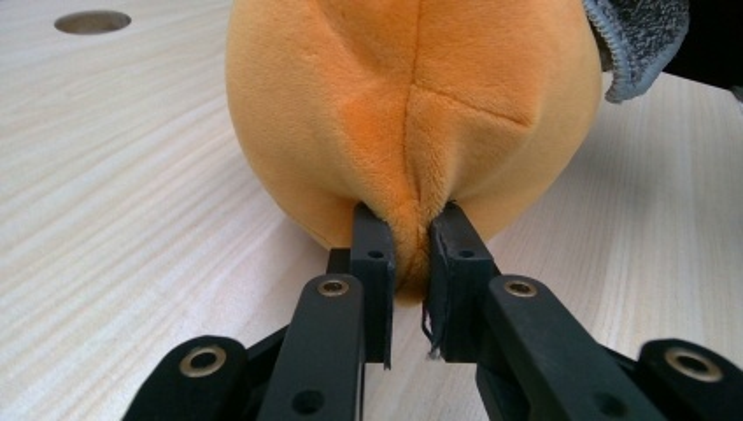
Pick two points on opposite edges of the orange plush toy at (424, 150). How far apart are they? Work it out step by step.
Actual size ≈ 8.7 cm
Edge pixels: (246, 150), (573, 150)
Size in the image = 573 - 246 = 327 px
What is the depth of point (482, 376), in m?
0.075
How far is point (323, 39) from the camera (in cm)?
7.8
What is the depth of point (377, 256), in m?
0.080
